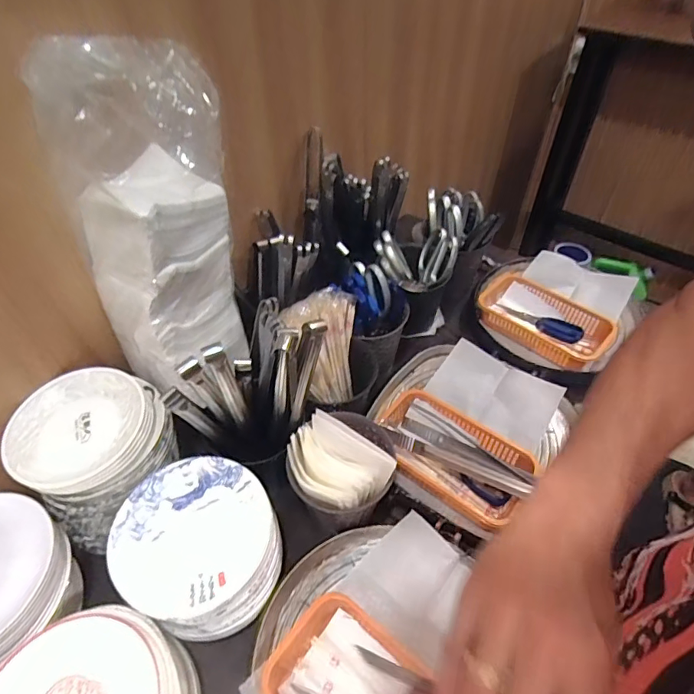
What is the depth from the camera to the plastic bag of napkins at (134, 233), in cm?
55.6
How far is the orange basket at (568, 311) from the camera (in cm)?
88.4
